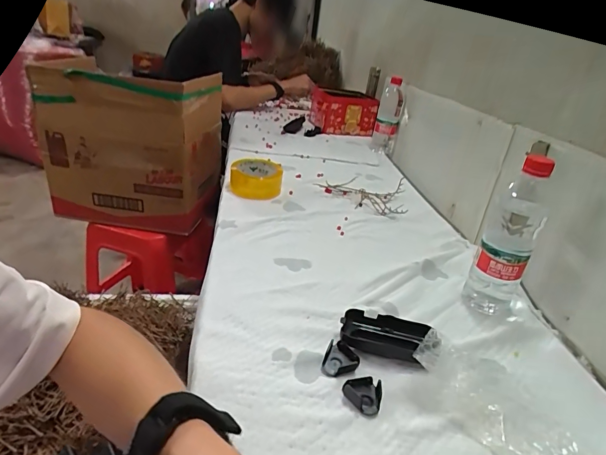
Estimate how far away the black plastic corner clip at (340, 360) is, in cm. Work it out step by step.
Endpoints: (322, 361), (360, 361)
Physical size ≈ 4.1 cm
Apparent size = 360 - 322 = 38 px
Focal length ≈ 400 px
Distance = focal length * physical size / apparent size = 400 * 4.1 / 38 = 43.2 cm
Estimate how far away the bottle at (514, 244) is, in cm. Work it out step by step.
Endpoints: (544, 156), (478, 311)
Physical size ≈ 22.3 cm
Apparent size = sqrt((544 - 478)^2 + (311 - 156)^2) = 168 px
Distance = focal length * physical size / apparent size = 400 * 22.3 / 168 = 53.1 cm
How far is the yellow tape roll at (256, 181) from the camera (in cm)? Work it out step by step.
Endpoints: (229, 179), (282, 179)
Physical size ≈ 11.2 cm
Apparent size = 282 - 229 = 53 px
Distance = focal length * physical size / apparent size = 400 * 11.2 / 53 = 84.5 cm
